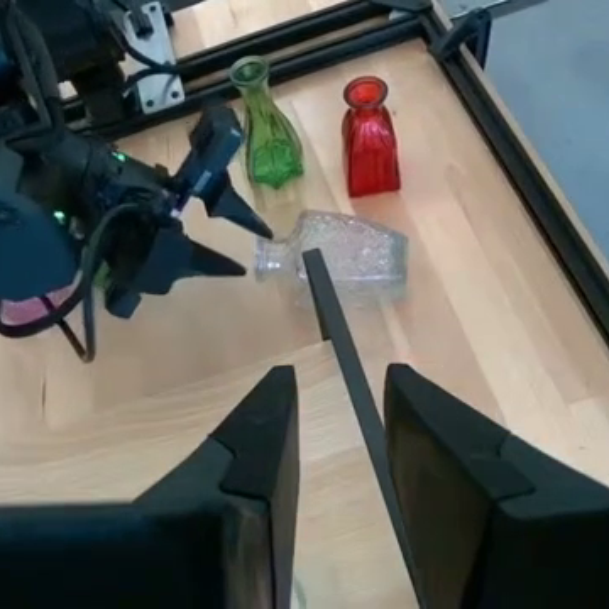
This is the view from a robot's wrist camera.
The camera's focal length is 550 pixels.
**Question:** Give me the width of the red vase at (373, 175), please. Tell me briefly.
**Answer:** 4.4 cm wide.

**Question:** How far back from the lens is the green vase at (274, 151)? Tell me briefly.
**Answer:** The green vase at (274, 151) sits about 55.0 cm away.

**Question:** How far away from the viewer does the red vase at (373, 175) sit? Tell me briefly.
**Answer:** It's about 52.3 cm away.

